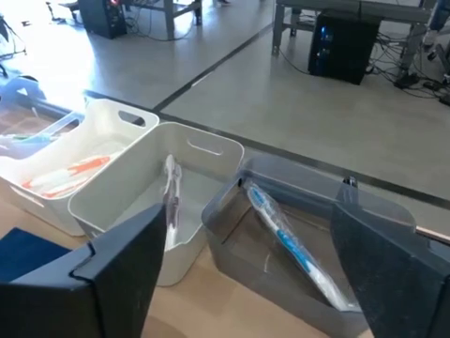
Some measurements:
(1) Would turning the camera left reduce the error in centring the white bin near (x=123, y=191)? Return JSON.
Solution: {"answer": "yes"}
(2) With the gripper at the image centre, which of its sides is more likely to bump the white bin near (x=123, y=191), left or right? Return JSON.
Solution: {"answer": "left"}
